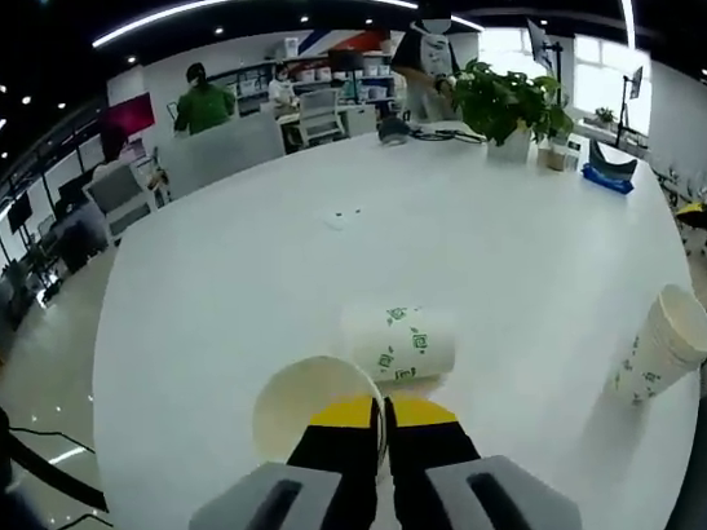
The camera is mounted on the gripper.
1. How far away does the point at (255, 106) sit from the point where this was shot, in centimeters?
408.5 cm
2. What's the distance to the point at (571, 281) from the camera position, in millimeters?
267 mm
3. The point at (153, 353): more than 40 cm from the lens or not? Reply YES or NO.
NO
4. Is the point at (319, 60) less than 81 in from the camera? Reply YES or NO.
NO
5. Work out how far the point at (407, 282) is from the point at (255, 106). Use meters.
5.073 m
